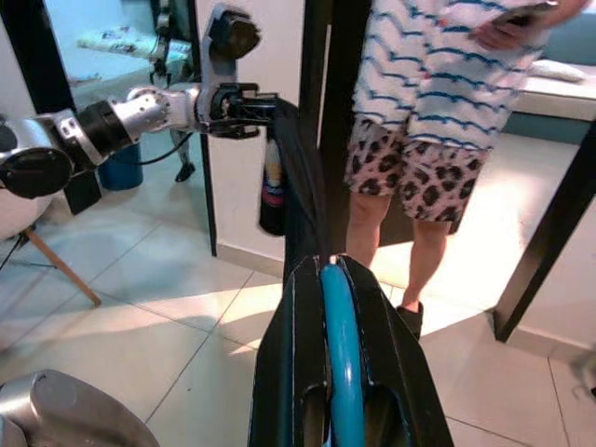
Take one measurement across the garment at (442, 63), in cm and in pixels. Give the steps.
Actual size ≈ 33.8 cm
Endpoints: (364, 49), (523, 78)
Size in pixels = √((523 - 364)² + (78 - 49)²) = 162 px
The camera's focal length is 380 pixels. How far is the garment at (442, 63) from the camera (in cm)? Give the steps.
Distance = focal length × actual size / size in pixels = 380 × 33.8 / 162 = 79.3 cm
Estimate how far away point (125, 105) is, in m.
0.416
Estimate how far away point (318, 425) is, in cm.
6.6
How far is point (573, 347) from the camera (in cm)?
115.5
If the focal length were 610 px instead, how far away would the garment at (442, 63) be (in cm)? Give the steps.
Distance = focal length × actual size / size in pixels = 610 × 33.8 / 162 = 127.3 cm
